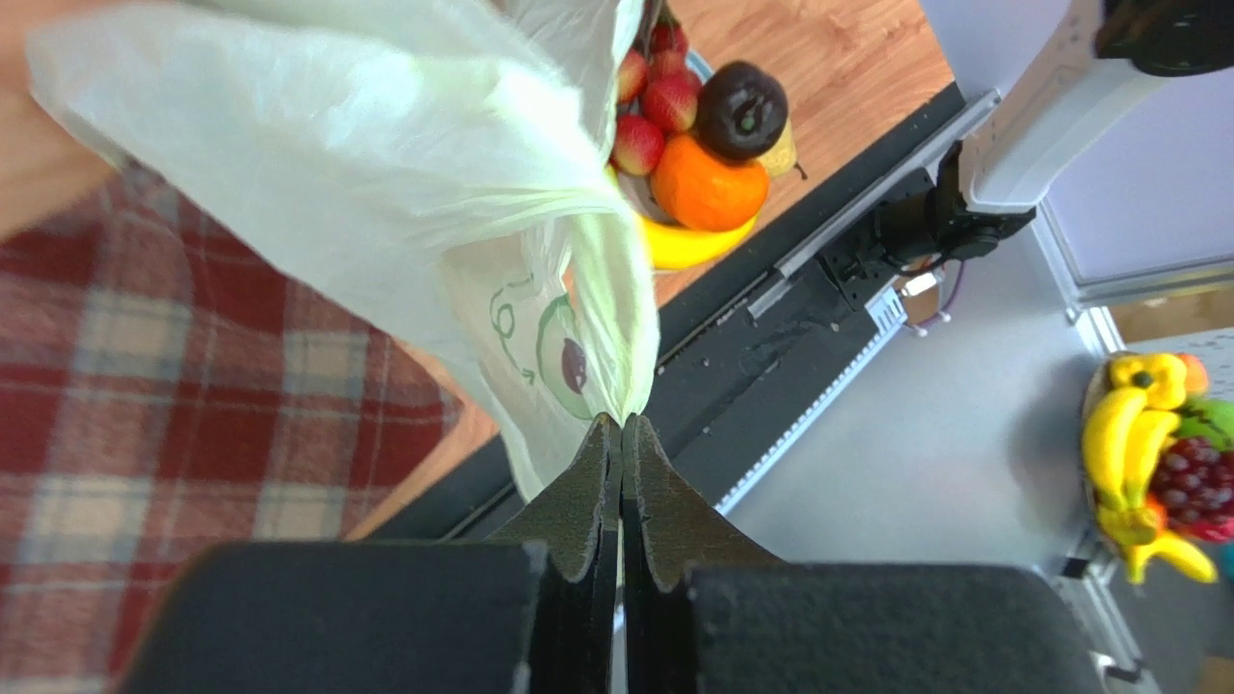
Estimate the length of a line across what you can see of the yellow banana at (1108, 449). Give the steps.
Real span ≈ 13.9 cm
Edge pixels: (1099, 498), (1120, 387)
Span in pixels = √((1120 - 1099)² + (498 - 387)²) = 113 px
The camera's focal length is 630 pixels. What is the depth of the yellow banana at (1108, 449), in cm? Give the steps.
Distance = focal length × real span / span in pixels = 630 × 13.9 / 113 = 77.5 cm
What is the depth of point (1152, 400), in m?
0.753
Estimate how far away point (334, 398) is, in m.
0.357
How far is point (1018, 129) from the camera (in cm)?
40.7
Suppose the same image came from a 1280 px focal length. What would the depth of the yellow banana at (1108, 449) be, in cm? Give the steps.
Distance = focal length × real span / span in pixels = 1280 × 13.9 / 113 = 157.5 cm
